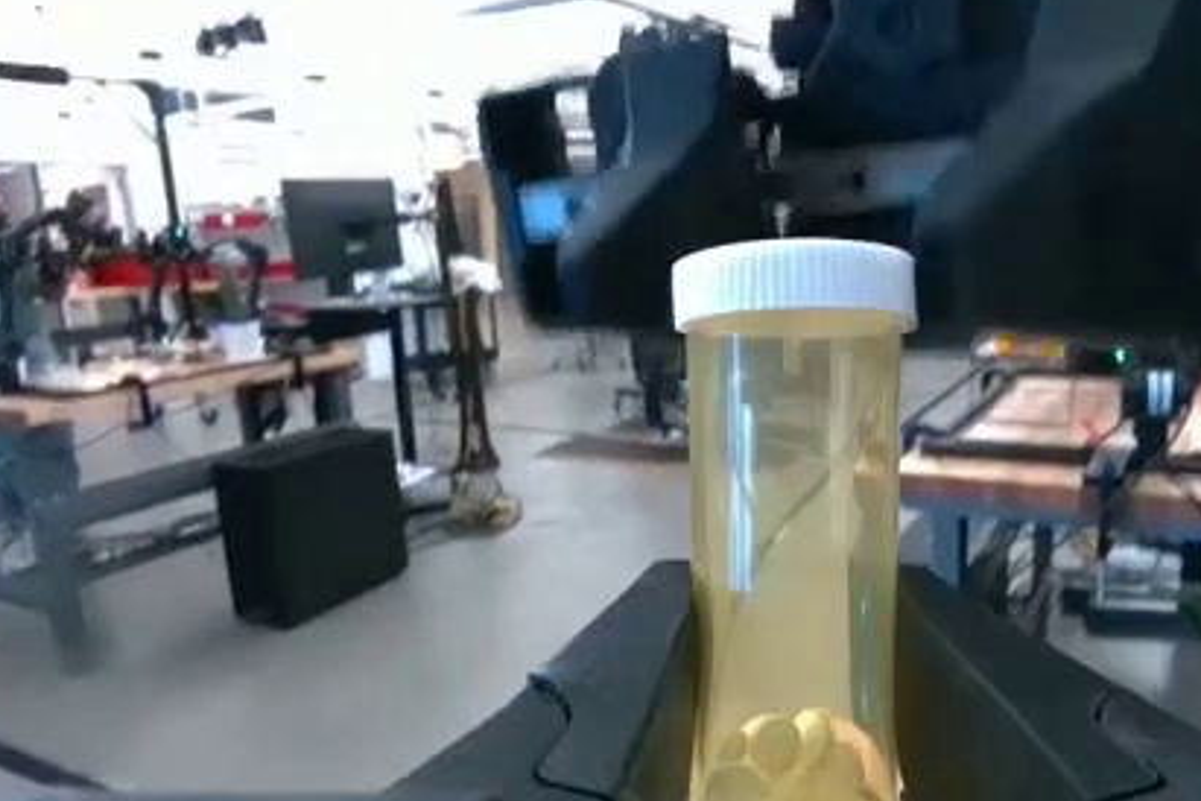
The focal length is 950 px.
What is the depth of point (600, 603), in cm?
325.7
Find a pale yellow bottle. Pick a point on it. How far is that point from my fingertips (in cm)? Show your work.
Where the fingertips would meet: pixel (806, 611), depth ≈ 11.0 cm
Pale yellow bottle: pixel (793, 308), depth ≈ 9.3 cm
Forward = object depth - fingertip depth = 9.3 - 11.0 = -1.7 cm
Right of the fingertips ≈ -0.3 cm
Down from the fingertips ≈ -3.3 cm
Straight-line distance = √(forward² + right² + down²) = √((-1.7)² + (-0.3)² + (-3.3)²) = 3.7 cm
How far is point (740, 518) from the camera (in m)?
0.096
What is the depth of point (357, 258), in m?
4.240
